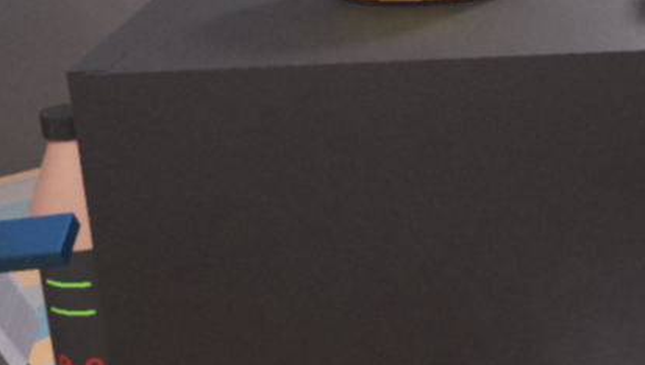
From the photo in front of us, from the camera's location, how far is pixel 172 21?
51.8cm

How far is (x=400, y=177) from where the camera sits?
442 mm

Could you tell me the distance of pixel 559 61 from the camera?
42.0 centimetres

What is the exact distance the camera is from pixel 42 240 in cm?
30.1

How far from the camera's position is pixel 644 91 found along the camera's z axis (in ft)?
1.378

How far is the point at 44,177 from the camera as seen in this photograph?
67.6 centimetres

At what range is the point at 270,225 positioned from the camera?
45.6 cm
